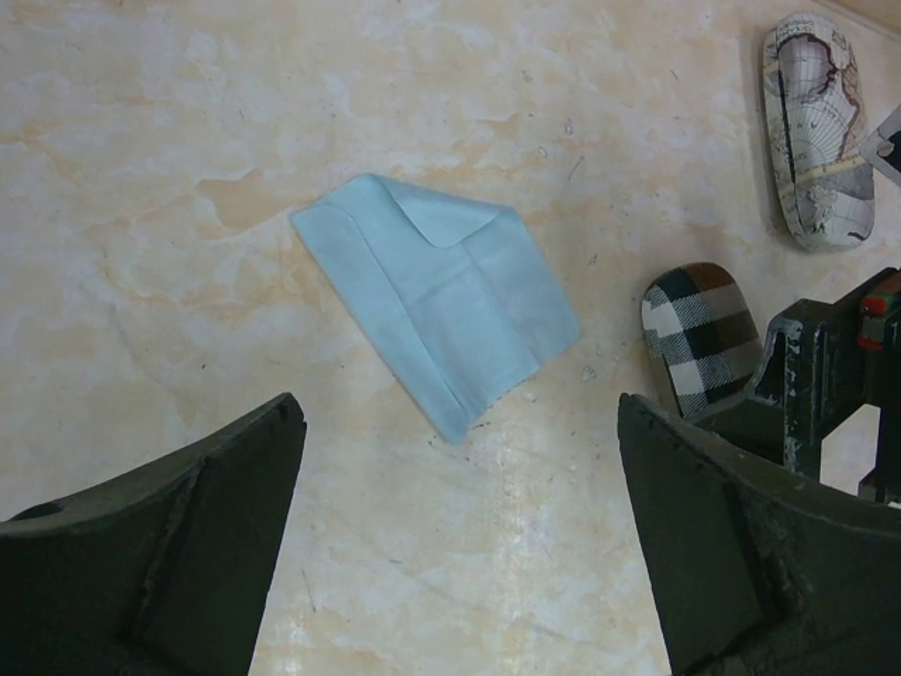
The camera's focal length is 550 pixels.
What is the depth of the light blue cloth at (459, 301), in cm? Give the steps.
Physical size ≈ 13.3 cm
Edge pixels: (372, 174), (517, 384)
Size in the image = √((517 − 372)² + (384 − 174)²) = 255 px
Depth = focal length × physical size / size in the image = 550 × 13.3 / 255 = 28.7 cm
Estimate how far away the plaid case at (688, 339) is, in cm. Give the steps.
Physical size ≈ 6.0 cm
Edge pixels: (649, 353), (752, 319)
Size in the image = √((752 − 649)² + (353 − 319)²) = 108 px
Depth = focal length × physical size / size in the image = 550 × 6.0 / 108 = 30.6 cm
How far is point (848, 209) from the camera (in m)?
0.33
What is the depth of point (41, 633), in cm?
6.0
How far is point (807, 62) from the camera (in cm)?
33.7
